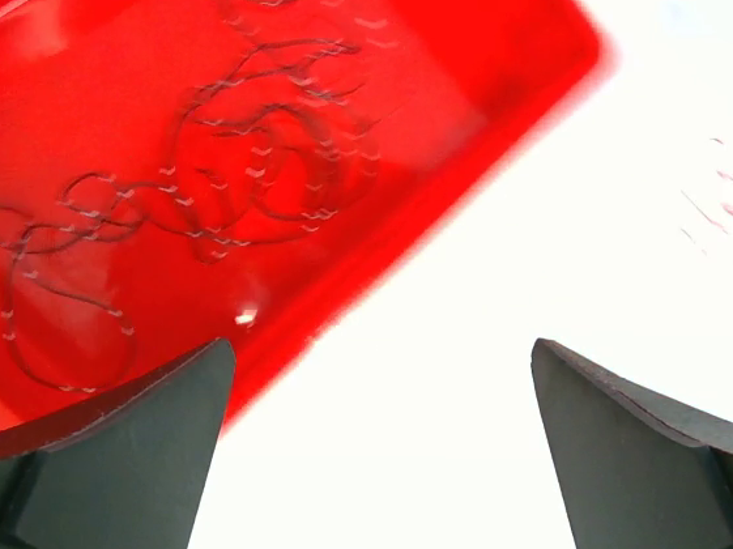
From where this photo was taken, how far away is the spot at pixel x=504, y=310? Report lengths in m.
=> 0.407 m
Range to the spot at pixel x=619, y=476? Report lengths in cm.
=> 9.2 cm
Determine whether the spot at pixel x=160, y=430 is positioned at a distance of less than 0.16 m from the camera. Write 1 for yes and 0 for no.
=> 1
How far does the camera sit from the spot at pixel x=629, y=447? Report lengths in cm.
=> 8.8 cm
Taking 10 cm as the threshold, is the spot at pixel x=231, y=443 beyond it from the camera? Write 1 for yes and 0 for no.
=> 1
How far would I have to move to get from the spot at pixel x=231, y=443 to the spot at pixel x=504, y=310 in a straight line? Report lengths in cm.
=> 22.8 cm
